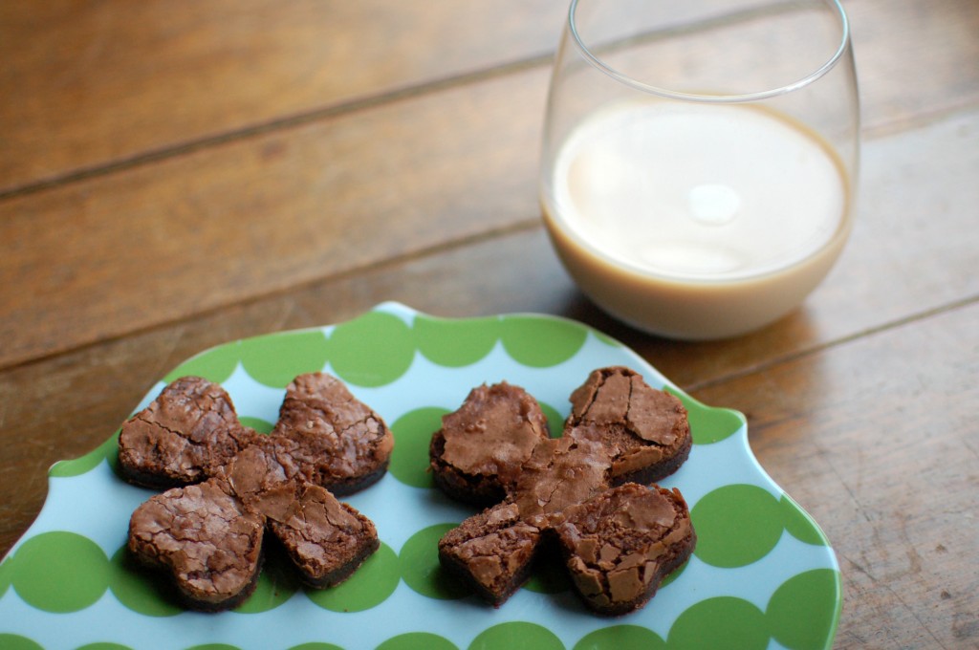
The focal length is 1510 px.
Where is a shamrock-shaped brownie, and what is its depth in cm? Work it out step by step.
Location: (251, 487)
Endpoints: (132, 514), (386, 463)
Span in the image = √((386 − 132)² + (514 − 463)²) = 259 px
Real span ≈ 6.8 cm
Depth = focal length × real span / span in the image = 1510 × 6.8 / 259 = 39.6 cm
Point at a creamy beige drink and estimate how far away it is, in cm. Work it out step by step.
Location: (694, 215)
Endpoints: (541, 201), (847, 227)
Span in the image = √((847 − 541)² + (227 − 201)²) = 307 px
Real span ≈ 9.0 cm
Depth = focal length × real span / span in the image = 1510 × 9.0 / 307 = 44.3 cm
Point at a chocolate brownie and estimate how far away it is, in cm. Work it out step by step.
Location: (574, 494)
Endpoints: (439, 543), (685, 457)
Span in the image = √((685 − 439)² + (543 − 457)²) = 261 px
Real span ≈ 6.7 cm
Depth = focal length × real span / span in the image = 1510 × 6.7 / 261 = 38.8 cm
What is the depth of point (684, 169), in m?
0.451
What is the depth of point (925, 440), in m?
0.429
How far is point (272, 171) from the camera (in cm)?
52.4
